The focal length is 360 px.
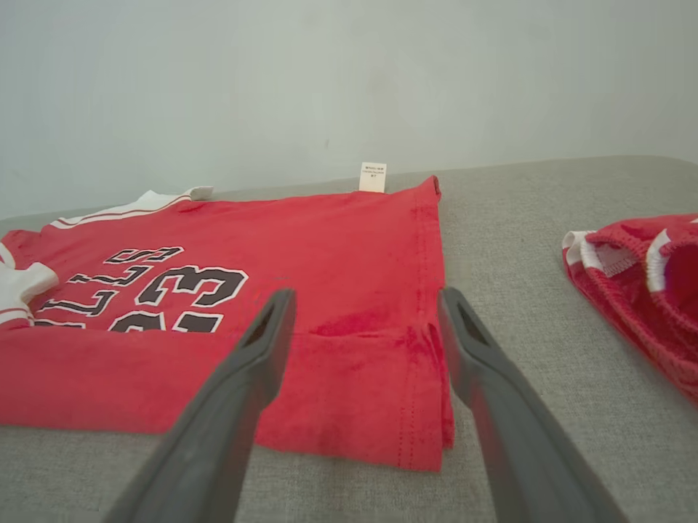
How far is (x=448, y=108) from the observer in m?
0.469

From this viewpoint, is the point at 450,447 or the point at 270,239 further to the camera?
the point at 270,239

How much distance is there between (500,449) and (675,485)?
13.6 cm

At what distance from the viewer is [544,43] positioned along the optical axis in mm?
402

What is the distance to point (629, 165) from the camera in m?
0.339

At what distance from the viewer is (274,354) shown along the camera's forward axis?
0.088 metres

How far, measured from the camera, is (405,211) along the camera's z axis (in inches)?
11.39

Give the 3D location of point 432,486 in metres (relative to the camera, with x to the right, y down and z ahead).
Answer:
(0.035, 0.096, 0.149)

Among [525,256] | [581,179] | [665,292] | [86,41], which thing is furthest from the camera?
[86,41]

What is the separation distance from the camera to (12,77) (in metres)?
0.539

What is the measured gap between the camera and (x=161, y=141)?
56.9 cm

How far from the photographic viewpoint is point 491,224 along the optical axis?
0.914 feet

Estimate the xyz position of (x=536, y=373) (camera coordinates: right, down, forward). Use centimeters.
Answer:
(9.5, 5.7, 17.4)

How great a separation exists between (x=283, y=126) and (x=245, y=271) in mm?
326

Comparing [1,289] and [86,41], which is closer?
[1,289]

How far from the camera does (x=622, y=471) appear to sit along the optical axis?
13.7 centimetres

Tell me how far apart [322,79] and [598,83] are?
0.351 meters

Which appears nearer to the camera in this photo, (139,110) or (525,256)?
(525,256)

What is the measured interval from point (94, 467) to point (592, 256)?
0.287 meters

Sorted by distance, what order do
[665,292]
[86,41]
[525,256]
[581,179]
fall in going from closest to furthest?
[665,292], [525,256], [581,179], [86,41]

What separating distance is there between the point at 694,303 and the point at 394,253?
0.548 feet

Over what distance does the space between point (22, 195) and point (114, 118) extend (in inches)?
11.25

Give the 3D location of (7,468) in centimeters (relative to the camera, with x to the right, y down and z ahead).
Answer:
(-17.7, 10.7, 18.7)
